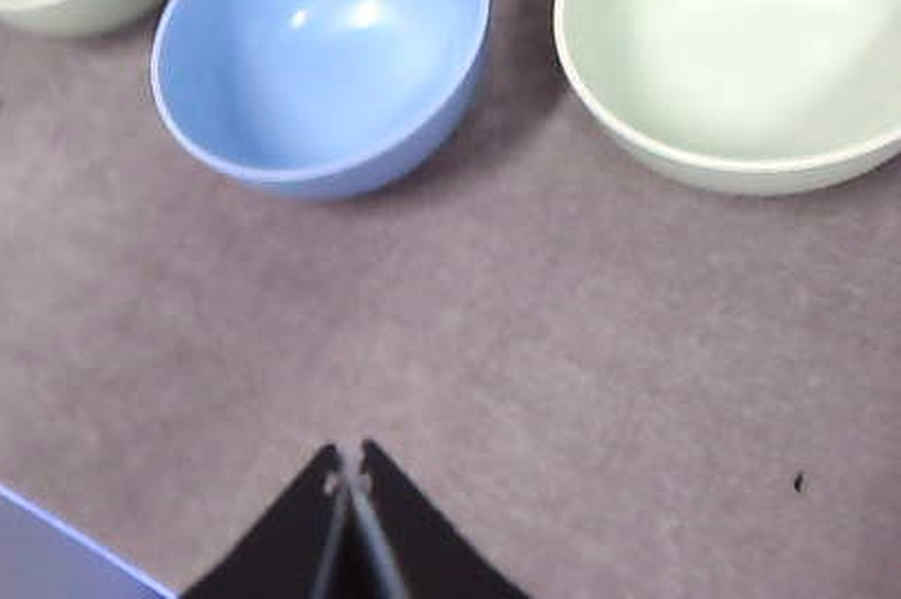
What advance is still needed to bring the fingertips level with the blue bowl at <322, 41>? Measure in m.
Close to 0.336m.
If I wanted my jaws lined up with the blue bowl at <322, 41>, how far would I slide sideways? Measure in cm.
From here, 1.1cm left.
